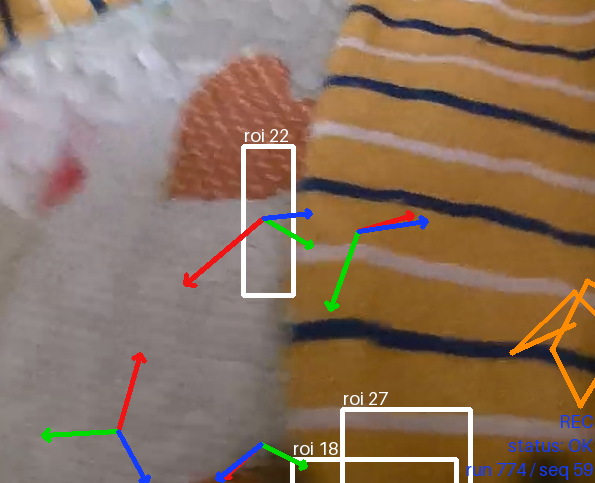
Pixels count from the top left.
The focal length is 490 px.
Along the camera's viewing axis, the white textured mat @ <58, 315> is 141 millimetres out.
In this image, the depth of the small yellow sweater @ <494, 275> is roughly 117 millimetres.
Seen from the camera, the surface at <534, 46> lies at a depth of 165 millimetres.
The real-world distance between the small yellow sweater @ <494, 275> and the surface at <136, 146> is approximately 126 millimetres.
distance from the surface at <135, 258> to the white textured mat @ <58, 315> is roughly 31 millimetres
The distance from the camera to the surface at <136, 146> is 166 millimetres.
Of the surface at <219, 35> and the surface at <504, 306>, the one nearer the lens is the surface at <504, 306>.
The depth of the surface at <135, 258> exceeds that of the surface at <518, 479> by 54 millimetres.
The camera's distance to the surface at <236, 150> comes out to 163 millimetres.
